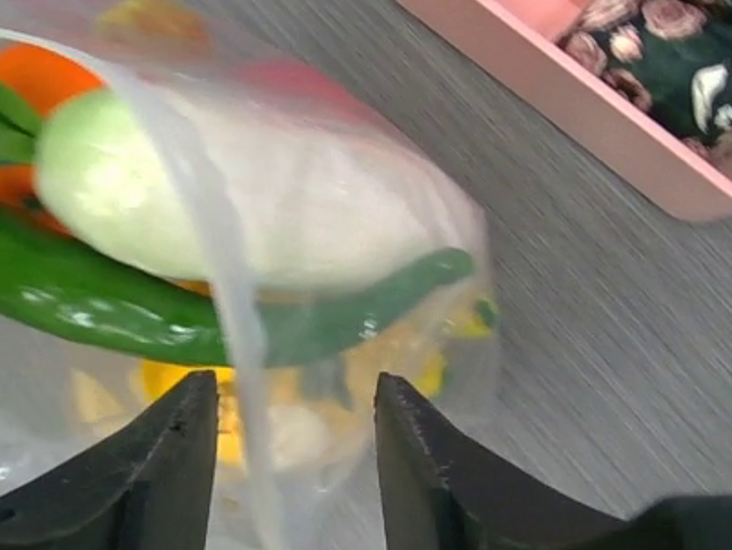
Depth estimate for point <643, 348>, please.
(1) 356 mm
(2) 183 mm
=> 1
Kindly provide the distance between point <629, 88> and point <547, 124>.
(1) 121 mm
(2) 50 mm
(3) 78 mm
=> 3
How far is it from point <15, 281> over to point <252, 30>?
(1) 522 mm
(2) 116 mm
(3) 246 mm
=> 3
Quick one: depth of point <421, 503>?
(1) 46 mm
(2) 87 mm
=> 2
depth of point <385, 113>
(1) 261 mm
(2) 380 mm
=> 2
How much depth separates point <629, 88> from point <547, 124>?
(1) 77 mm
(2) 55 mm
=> 1
